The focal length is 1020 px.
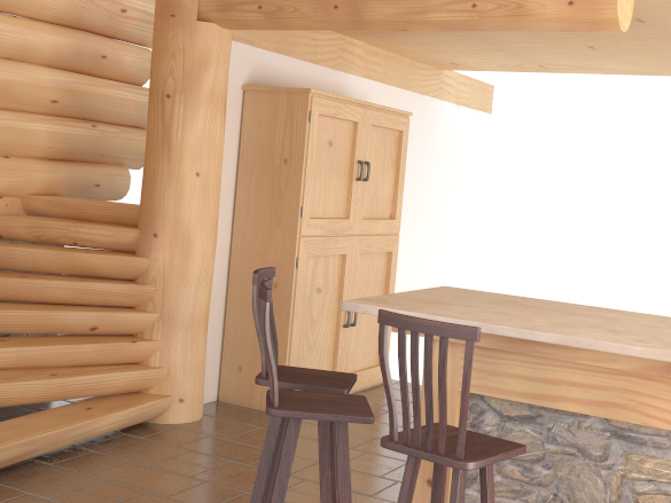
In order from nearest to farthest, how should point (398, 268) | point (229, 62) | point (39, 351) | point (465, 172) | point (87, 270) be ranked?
point (39, 351)
point (87, 270)
point (229, 62)
point (398, 268)
point (465, 172)

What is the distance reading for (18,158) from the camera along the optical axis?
290 inches

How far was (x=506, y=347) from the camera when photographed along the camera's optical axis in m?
4.07

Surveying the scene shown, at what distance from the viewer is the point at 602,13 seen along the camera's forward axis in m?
5.58

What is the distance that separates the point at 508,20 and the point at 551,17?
0.83ft

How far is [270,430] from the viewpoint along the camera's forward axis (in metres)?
4.61

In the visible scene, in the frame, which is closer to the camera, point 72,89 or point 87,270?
point 87,270

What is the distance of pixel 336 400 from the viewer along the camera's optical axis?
424cm

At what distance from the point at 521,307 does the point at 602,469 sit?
897 millimetres

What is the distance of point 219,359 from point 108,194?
5.50 feet

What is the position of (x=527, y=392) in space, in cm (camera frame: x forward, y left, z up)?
(409, -76, -56)

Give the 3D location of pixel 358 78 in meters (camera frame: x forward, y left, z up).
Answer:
(9.29, -0.21, 1.59)

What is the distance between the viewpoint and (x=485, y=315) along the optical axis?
4.25 metres

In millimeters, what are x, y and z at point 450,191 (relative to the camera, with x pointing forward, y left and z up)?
(11610, -1306, 683)

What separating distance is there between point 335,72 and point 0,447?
4.70 metres

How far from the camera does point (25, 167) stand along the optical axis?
7369 mm

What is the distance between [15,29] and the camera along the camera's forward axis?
7.11 metres

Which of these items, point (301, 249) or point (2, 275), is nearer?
point (2, 275)

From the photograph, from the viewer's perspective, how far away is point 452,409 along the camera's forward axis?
167 inches

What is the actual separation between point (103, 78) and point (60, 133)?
0.79m

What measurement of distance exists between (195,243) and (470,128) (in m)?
5.76

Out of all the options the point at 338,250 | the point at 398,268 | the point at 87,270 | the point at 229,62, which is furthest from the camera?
the point at 398,268

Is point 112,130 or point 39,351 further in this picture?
point 112,130
